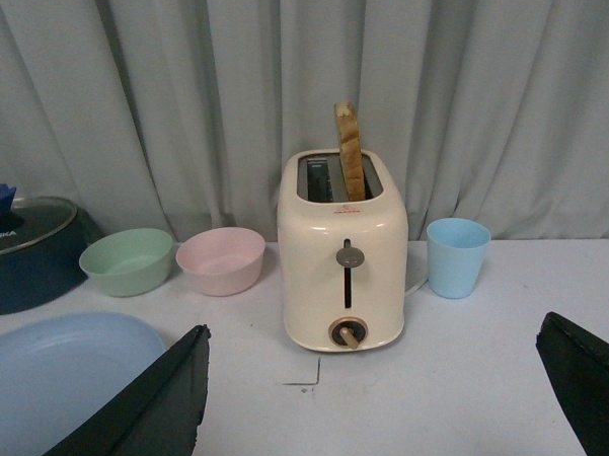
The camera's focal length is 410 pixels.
In the eye-in-hand camera, how far vertically is the blue plate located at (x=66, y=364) from the gripper's approach line?
down: 25.2 centimeters

Say whether the cream toaster is less than 38 centimeters from the pincer tips.
yep

if the hand moves 50 centimeters straight ahead, does it still fall short of the light blue cup
nope

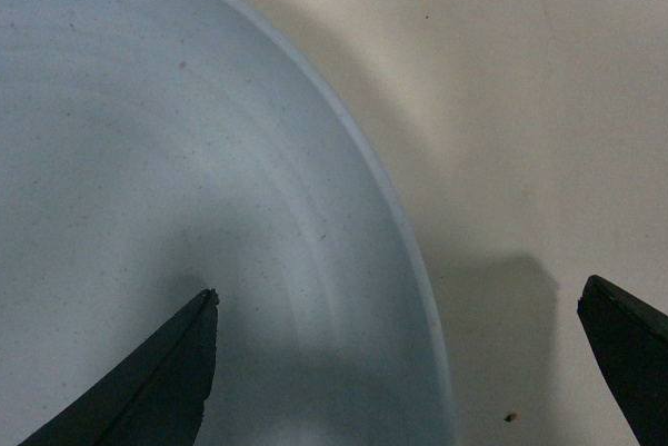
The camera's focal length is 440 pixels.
In the eye-in-hand camera, how far vertically is the light blue plate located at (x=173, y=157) from the gripper's approach line?
up: 2.1 centimeters

if the hand moves 6 centimeters straight ahead, does it still fall short of the light blue plate
nope

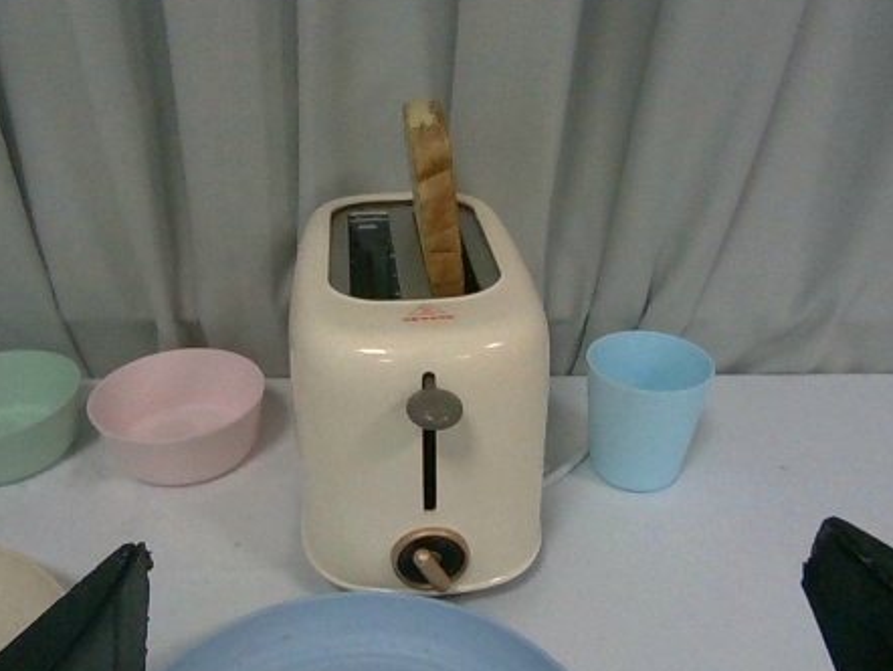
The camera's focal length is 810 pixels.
if the hand moves 57 centimeters straight ahead, does it still fall short of the cream toaster
nope

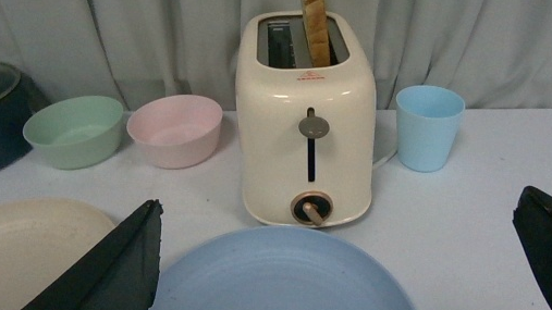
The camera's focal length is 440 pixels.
if the hand moves 60 centimeters straight ahead, does it still fall short of the light blue cup
nope

